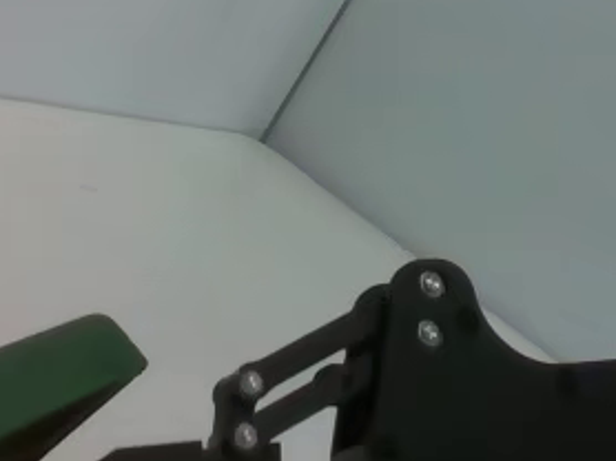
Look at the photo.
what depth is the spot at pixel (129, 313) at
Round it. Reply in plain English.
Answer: 21in from the camera.
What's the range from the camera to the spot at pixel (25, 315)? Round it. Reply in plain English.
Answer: It's about 19in away.
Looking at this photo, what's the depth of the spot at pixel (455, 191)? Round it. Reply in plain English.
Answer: Its depth is about 34in.
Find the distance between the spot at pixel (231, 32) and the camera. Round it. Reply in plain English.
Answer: 31in.
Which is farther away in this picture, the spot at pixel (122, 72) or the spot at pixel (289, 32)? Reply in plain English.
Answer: The spot at pixel (289, 32) is more distant.
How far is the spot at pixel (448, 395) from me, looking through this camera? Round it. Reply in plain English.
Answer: That's 10in.
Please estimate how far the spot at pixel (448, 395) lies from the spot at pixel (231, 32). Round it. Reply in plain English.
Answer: It comes to 22in.
